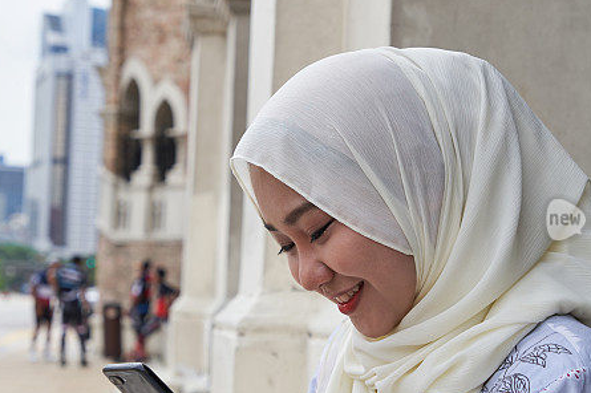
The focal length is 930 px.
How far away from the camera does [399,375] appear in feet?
4.54

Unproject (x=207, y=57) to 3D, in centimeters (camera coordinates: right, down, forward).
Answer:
(-69, -109, 738)

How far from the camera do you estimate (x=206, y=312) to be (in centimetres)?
780

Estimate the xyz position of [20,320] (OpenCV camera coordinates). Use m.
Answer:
(-11.36, 5.14, 38.59)

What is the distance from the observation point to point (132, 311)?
14.4 metres

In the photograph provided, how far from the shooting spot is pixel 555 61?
2.52 metres

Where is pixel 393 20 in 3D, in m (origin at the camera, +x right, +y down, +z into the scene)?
(0.26, -0.46, 2.46)

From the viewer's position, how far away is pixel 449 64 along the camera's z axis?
141 cm

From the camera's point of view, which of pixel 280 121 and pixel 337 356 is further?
pixel 337 356

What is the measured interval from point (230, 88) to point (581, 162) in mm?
3356

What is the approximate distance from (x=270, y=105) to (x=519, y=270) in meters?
0.45

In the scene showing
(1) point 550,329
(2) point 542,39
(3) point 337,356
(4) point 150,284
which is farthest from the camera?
(4) point 150,284

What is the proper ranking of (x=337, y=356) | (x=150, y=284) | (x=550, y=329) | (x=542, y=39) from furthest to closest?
(x=150, y=284), (x=542, y=39), (x=337, y=356), (x=550, y=329)

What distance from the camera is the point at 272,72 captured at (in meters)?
3.16

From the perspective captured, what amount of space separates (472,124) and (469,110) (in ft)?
0.07

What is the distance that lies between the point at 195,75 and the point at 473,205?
21.0 ft

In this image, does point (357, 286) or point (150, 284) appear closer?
point (357, 286)

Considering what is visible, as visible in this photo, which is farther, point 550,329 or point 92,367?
point 92,367

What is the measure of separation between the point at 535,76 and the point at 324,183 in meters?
1.35

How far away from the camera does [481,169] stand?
133cm

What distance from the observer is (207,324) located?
22.1ft

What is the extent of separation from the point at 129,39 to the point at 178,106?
6.01 feet

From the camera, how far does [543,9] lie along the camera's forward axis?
2.52 m
